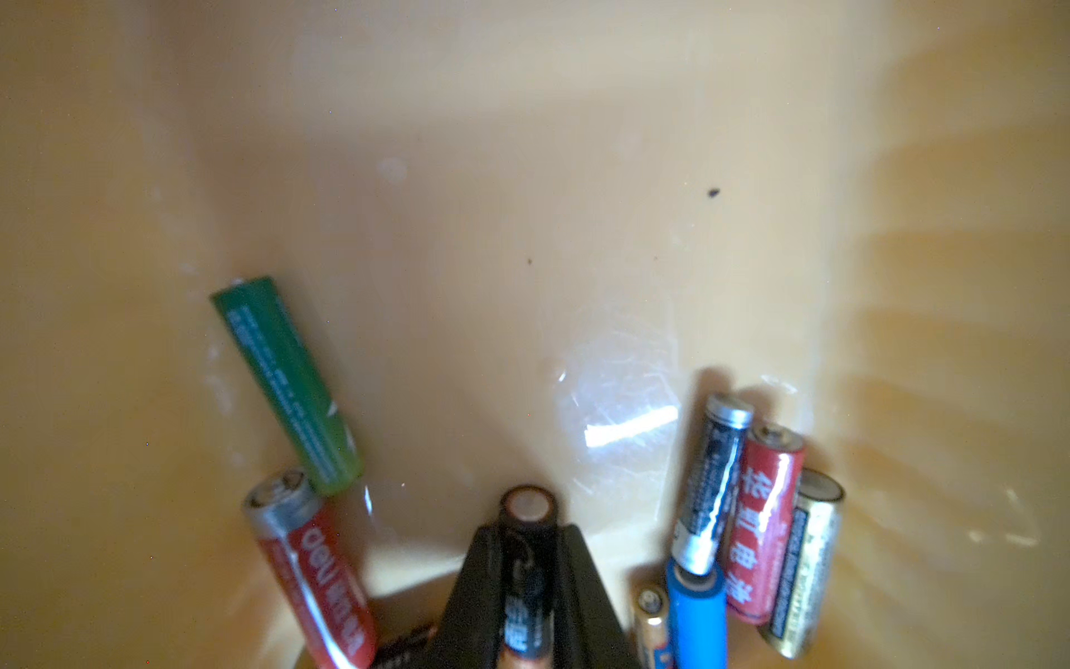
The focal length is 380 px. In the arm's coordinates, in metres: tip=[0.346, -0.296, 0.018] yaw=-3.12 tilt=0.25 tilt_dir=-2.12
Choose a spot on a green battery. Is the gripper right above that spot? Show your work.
Green battery: pixel (286, 386)
Spot straight below the gripper: (530, 540)
Gap right in the picture ~ -0.049 m
Gap up in the picture ~ 0.044 m
Picture right, in the arm's axes = (cos(yaw), sin(yaw)) = (cos(-3.12), sin(-3.12)) = (-1.000, -0.022)
Picture up, in the arm's axes = (-sin(yaw), cos(yaw)) = (0.022, -1.000)
Move = gap right * picture right + gap up * picture up = -0.049 * (-1.000, -0.022) + 0.044 * (0.022, -1.000) = (0.050, -0.043) m
Goal = tip + move = (0.346, -0.296) + (0.050, -0.043) = (0.396, -0.339) m
Distance to move = sqrt(0.050**2 + (-0.043)**2) = 0.066 m
Lined up (within 0.02 m)? 0.066 >= 0.02, so no
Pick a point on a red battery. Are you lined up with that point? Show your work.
Red battery: pixel (308, 573)
Spot straight below the gripper: (530, 540)
Gap right in the picture ~ -0.050 m
Gap up in the picture ~ 0.004 m
Picture right, in the arm's axes = (cos(yaw), sin(yaw)) = (cos(-3.12), sin(-3.12)) = (-1.000, -0.022)
Picture up, in the arm's axes = (-sin(yaw), cos(yaw)) = (0.022, -1.000)
Move = gap right * picture right + gap up * picture up = -0.050 * (-1.000, -0.022) + 0.004 * (0.022, -1.000) = (0.050, -0.003) m
Goal = tip + move = (0.346, -0.296) + (0.050, -0.003) = (0.396, -0.299) m
Distance to move = sqrt(0.050**2 + (-0.003)**2) = 0.050 m
Lined up (within 0.02 m)? 0.050 >= 0.02, so no
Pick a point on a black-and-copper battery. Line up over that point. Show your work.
Black-and-copper battery: pixel (528, 516)
Spot straight below the gripper: (530, 540)
Gap right in the picture ~ -0.002 m
Gap up in the picture ~ 0.014 m
Picture right, in the arm's axes = (cos(yaw), sin(yaw)) = (cos(-3.12), sin(-3.12)) = (-1.000, -0.022)
Picture up, in the arm's axes = (-sin(yaw), cos(yaw)) = (0.022, -1.000)
Move = gap right * picture right + gap up * picture up = -0.002 * (-1.000, -0.022) + 0.014 * (0.022, -1.000) = (0.002, -0.014) m
Goal = tip + move = (0.346, -0.296) + (0.002, -0.014) = (0.348, -0.310) m
Distance to move = sqrt(0.002**2 + (-0.014)**2) = 0.014 m
Lined up before the move (within 0.02 m)? 0.014 < 0.02, so yes
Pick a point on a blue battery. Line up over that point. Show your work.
Blue battery: pixel (695, 613)
Spot straight below the gripper: (530, 540)
Gap right in the picture ~ 0.040 m
Gap up in the picture ~ -0.017 m
Picture right, in the arm's axes = (cos(yaw), sin(yaw)) = (cos(-3.12), sin(-3.12)) = (-1.000, -0.022)
Picture up, in the arm's axes = (-sin(yaw), cos(yaw)) = (0.022, -1.000)
Move = gap right * picture right + gap up * picture up = 0.040 * (-1.000, -0.022) + (-0.017) * (0.022, -1.000) = (-0.040, 0.016) m
Goal = tip + move = (0.346, -0.296) + (-0.040, 0.016) = (0.306, -0.280) m
Distance to move = sqrt((-0.040)**2 + 0.016**2) = 0.043 m
Lined up before the move (within 0.02 m)? 0.043 >= 0.02, so no
